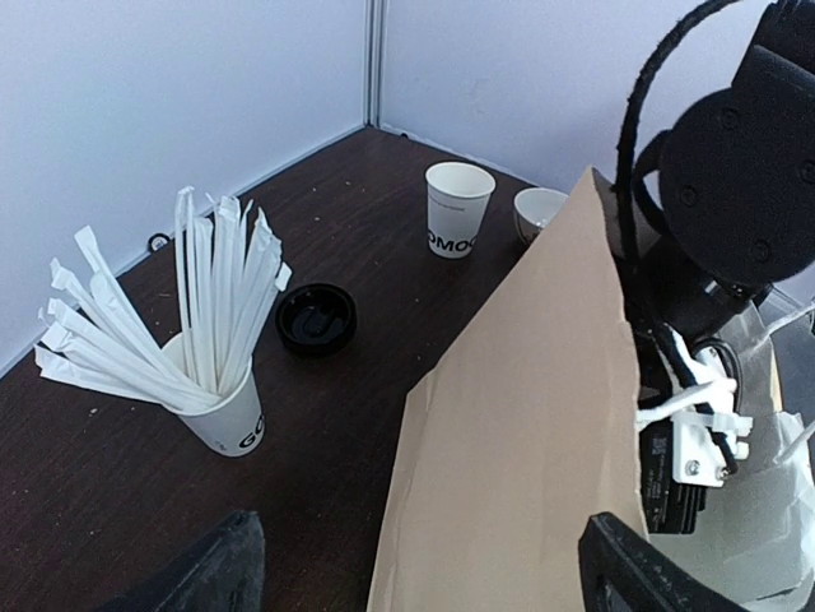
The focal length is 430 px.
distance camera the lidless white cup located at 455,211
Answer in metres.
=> 0.515 metres
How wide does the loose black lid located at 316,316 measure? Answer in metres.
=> 0.090 metres
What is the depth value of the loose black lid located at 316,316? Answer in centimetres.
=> 47.5 centimetres
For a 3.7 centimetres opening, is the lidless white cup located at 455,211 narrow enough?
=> no
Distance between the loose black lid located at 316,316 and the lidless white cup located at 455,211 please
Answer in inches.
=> 8.3 inches
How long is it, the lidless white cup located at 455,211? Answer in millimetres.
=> 130 millimetres
